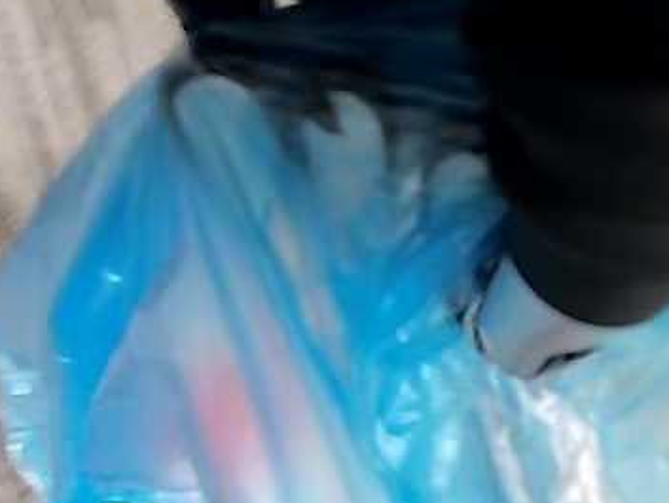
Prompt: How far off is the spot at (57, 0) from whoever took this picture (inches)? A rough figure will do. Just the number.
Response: 23

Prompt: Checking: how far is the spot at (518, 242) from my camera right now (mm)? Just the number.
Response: 77

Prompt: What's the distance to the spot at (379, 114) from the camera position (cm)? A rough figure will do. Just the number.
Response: 11

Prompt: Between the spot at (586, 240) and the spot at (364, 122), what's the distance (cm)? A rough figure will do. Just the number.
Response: 6

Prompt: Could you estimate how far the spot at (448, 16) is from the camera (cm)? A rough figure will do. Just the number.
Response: 9

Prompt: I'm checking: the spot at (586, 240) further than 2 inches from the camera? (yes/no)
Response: Yes.

